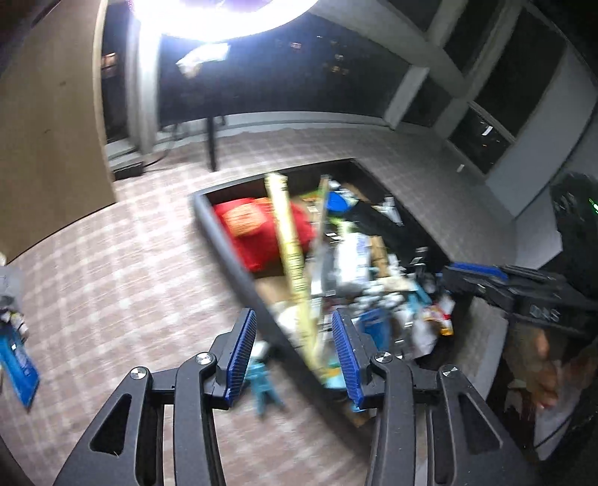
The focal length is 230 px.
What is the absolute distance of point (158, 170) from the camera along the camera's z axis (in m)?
0.31

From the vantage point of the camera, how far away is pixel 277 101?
47.0 cm

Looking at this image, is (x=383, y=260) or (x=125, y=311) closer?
(x=125, y=311)

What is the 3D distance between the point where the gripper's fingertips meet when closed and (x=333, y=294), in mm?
120

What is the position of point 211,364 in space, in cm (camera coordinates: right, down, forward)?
(-3.0, 4.0, 7.0)

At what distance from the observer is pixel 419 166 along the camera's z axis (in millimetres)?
625

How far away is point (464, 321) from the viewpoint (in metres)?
0.33

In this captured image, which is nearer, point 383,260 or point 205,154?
point 383,260

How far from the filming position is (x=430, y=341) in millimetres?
234

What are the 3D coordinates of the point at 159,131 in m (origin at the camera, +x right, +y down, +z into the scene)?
(-0.265, -0.233, 0.338)

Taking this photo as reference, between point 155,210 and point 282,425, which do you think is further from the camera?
point 155,210

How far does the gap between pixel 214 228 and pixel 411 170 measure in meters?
0.59

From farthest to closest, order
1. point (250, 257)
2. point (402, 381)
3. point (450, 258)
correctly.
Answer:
point (450, 258) → point (250, 257) → point (402, 381)

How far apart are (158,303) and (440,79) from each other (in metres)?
1.22

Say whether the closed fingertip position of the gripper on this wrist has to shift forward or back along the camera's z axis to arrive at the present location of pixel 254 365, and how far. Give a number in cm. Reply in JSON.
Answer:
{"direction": "forward", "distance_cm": 6.4}

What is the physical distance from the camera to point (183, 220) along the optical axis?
0.28 metres

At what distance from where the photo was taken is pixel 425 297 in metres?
0.26

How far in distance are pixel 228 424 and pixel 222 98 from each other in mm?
543

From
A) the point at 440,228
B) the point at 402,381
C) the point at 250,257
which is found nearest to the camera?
the point at 402,381

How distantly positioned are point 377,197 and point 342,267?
0.21m

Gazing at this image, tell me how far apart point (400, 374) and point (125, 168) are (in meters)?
0.42

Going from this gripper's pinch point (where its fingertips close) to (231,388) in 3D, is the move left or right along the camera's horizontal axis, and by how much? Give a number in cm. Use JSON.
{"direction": "left", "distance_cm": 2.2}

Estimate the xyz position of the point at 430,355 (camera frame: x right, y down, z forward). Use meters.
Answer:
(0.170, 0.131, 0.232)

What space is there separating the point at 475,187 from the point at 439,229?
63.9 centimetres

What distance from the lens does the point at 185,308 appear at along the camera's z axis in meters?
0.22

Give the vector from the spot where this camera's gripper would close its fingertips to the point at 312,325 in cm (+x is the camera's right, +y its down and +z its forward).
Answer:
(1.6, 3.9, 8.9)

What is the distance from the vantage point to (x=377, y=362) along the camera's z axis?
0.237 ft
